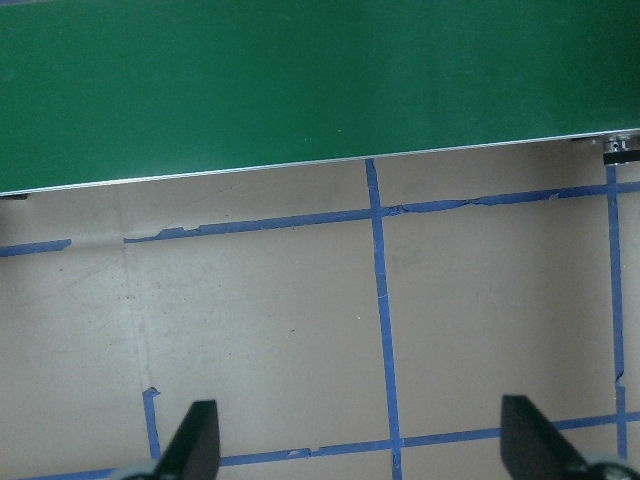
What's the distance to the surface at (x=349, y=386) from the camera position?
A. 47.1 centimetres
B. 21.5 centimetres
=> A
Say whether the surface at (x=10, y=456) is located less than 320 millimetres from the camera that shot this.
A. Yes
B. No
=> B
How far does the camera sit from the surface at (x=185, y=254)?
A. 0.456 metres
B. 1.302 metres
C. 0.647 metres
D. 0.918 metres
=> A
